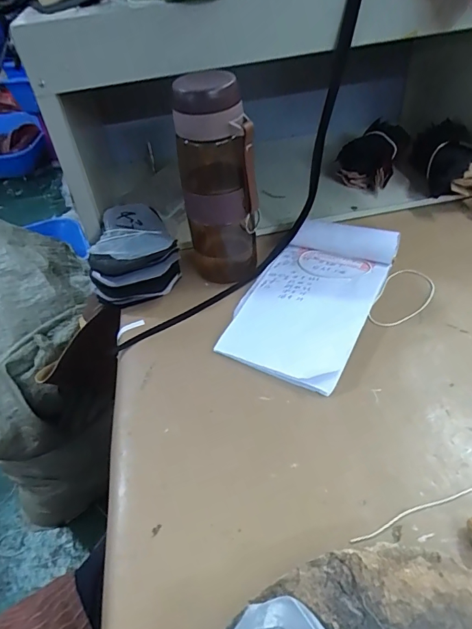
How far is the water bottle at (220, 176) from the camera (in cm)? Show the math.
Edges: (205, 70), (229, 284)
Physical size ≈ 23.9 cm
Size in the image = √((229 − 205)² + (284 − 70)²) = 215 px
Focal length ≈ 420 px
Distance = focal length × physical size / size in the image = 420 × 23.9 / 215 = 46.7 cm
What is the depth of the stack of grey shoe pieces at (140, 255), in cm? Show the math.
Edges: (131, 204), (131, 305)
Physical size ≈ 12.4 cm
Size in the image = 305 − 204 = 101 px
Distance = focal length × physical size / size in the image = 420 × 12.4 / 101 = 51.6 cm
